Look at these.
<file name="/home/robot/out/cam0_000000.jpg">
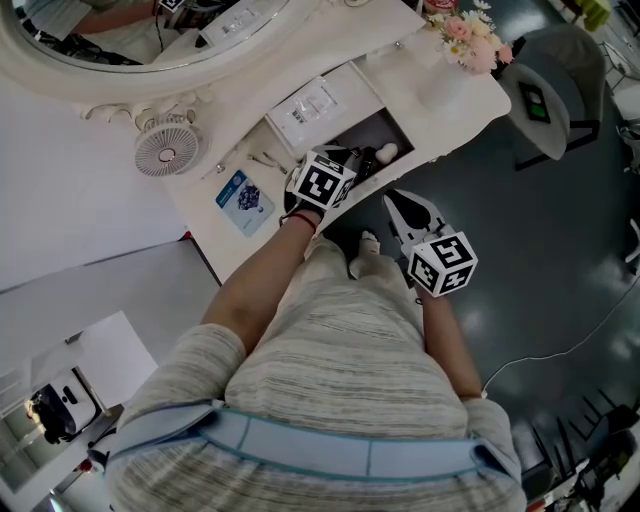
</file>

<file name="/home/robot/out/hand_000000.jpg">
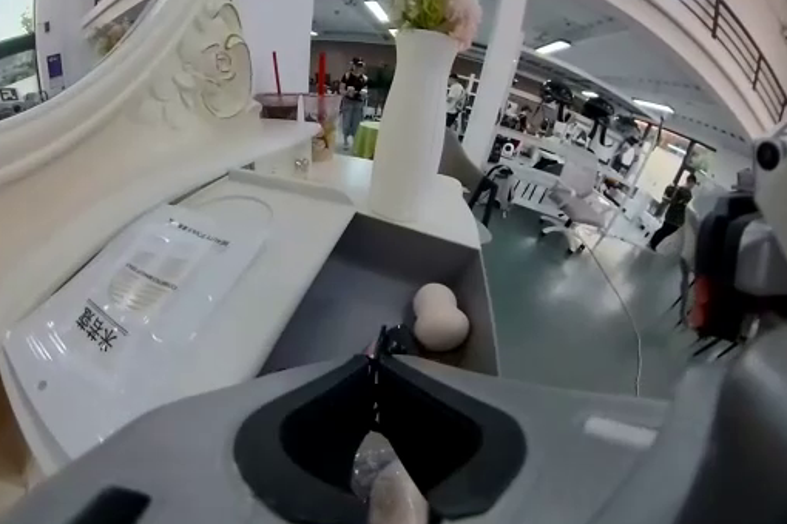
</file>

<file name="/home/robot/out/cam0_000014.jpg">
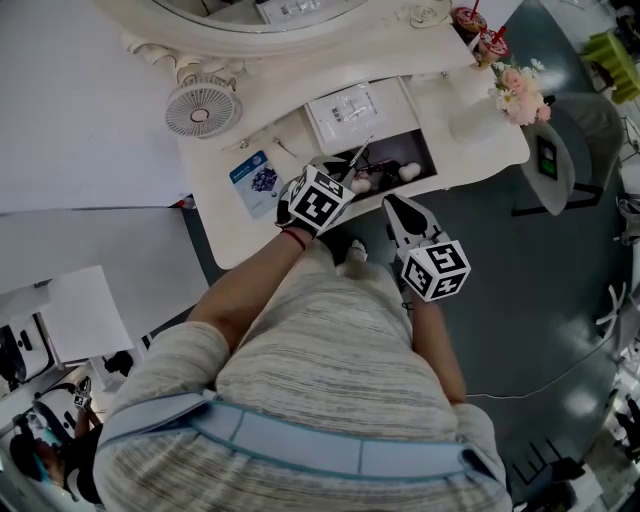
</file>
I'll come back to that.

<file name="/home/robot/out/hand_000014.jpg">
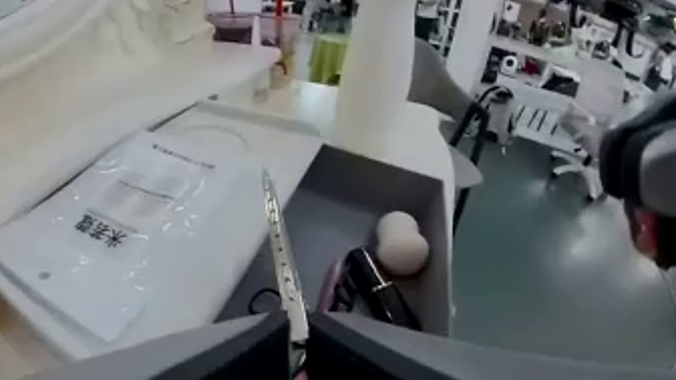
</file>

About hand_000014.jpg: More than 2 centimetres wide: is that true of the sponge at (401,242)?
yes
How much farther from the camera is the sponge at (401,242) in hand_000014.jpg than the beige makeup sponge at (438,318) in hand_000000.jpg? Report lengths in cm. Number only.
6.4
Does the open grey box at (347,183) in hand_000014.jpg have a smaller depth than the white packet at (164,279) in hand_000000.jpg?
no
